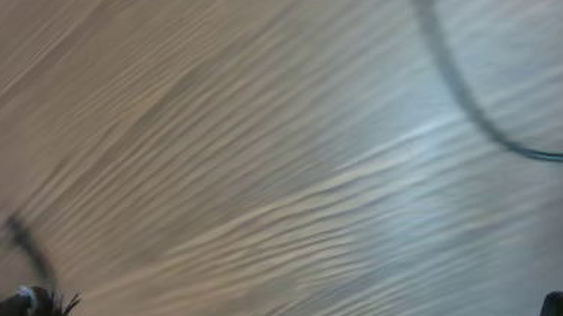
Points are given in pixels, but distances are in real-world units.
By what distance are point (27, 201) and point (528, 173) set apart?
0.446 m

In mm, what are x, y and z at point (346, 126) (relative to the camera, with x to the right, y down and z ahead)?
(45, -22, 327)

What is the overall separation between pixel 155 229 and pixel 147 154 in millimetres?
64

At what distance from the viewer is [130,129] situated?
416mm

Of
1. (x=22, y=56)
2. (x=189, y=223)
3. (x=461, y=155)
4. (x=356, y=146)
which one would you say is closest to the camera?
(x=461, y=155)

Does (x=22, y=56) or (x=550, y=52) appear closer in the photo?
(x=550, y=52)

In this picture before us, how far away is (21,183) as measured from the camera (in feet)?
1.594

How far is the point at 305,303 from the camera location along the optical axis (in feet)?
1.153

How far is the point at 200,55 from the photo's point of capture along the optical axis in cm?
37.8

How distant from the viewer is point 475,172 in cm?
29.1

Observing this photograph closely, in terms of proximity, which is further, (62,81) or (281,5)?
(62,81)

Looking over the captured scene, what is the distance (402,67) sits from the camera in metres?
0.306

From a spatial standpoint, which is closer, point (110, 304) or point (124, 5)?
point (124, 5)

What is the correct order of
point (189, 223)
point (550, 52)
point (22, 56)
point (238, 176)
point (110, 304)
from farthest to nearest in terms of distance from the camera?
1. point (22, 56)
2. point (110, 304)
3. point (189, 223)
4. point (238, 176)
5. point (550, 52)

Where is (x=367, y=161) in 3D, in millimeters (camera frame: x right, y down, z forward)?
(58, 2, 322)

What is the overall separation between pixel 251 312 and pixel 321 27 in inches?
8.63

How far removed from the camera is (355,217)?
329 millimetres

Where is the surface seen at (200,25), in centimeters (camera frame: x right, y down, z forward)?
(-6.3, -10.4, 37.6)

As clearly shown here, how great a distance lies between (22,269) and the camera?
49.3 cm

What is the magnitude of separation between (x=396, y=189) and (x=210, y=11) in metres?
0.196

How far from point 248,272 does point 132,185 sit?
130 millimetres

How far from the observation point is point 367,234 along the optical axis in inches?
12.83

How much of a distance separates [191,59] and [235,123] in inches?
2.55
